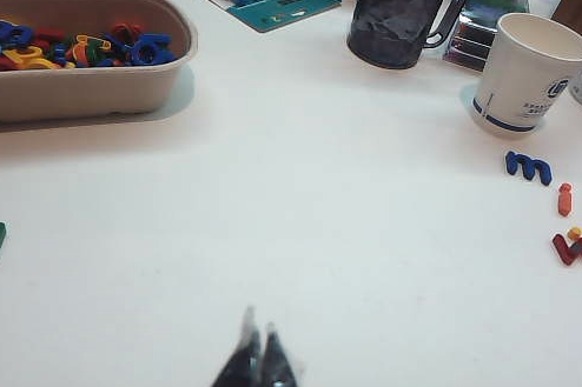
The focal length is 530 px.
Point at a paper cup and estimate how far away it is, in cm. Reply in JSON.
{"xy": [537, 53], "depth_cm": 39.3}
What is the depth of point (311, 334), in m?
0.271
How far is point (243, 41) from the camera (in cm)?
48.4
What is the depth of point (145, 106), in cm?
36.8
